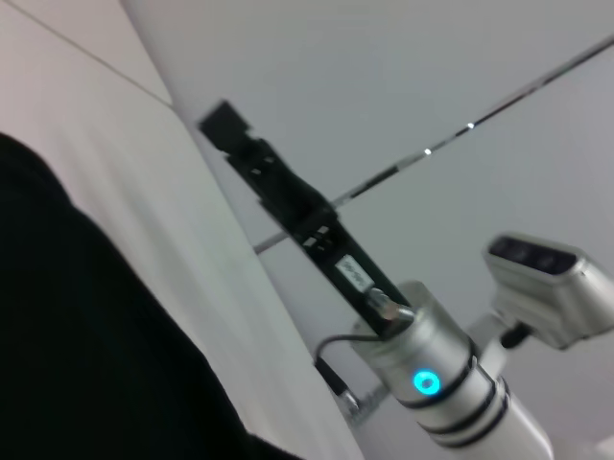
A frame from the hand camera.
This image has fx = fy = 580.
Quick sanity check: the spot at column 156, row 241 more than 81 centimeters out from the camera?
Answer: No.
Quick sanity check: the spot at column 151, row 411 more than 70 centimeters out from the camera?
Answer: No.
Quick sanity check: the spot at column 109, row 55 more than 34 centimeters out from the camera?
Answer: Yes.
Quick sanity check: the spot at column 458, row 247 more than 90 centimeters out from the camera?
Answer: No.
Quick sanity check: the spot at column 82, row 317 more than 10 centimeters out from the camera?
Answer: Yes.
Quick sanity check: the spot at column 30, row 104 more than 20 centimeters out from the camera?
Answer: Yes.
